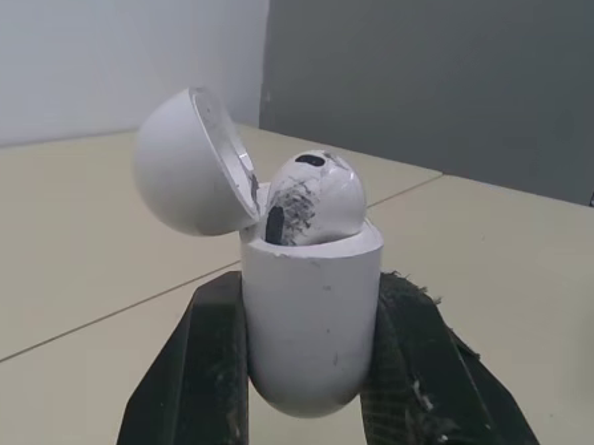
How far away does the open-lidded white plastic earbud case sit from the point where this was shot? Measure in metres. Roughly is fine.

The camera is separated from the open-lidded white plastic earbud case by 0.07 m.

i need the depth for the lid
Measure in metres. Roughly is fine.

The camera sees the lid at a depth of 0.07 m.

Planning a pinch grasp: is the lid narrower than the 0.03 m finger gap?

yep

